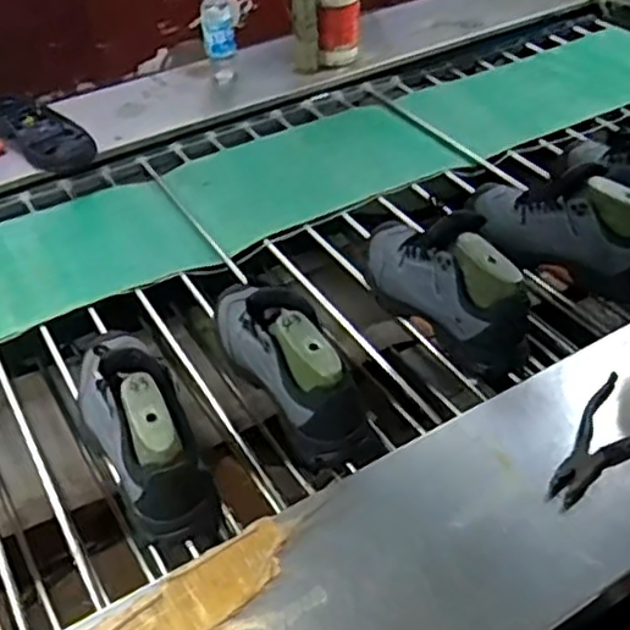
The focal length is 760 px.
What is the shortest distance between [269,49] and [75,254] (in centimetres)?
69.4

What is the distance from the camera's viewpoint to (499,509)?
77.4 centimetres

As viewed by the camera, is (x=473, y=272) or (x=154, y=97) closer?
(x=473, y=272)

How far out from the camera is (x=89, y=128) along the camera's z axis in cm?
148.2

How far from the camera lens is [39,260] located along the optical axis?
3.993 feet

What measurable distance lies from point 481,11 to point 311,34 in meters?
0.491

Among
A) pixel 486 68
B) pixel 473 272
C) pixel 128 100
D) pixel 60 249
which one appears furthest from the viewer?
pixel 486 68

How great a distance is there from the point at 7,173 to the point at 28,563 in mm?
679

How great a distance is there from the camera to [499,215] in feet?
3.801

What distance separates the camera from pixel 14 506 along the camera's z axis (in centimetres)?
124.6

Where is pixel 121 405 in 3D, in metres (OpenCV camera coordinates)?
(-0.202, 0.095, 0.797)

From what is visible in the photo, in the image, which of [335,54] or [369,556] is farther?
[335,54]

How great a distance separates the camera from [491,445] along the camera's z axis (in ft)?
2.779

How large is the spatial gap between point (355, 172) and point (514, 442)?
2.325ft

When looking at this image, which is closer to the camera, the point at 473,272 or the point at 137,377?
the point at 137,377

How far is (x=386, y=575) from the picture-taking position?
0.720 meters

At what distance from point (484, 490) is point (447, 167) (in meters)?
0.759

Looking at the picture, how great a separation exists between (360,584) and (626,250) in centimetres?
59.1

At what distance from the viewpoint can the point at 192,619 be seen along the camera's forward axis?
0.695 meters

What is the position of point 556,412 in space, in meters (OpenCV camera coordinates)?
(0.283, 0.114, 0.894)

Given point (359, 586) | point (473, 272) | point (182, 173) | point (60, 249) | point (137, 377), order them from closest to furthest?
point (359, 586), point (137, 377), point (473, 272), point (60, 249), point (182, 173)

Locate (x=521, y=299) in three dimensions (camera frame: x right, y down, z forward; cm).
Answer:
(25.0, -1.8, 92.3)

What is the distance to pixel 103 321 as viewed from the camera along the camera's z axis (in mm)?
1124
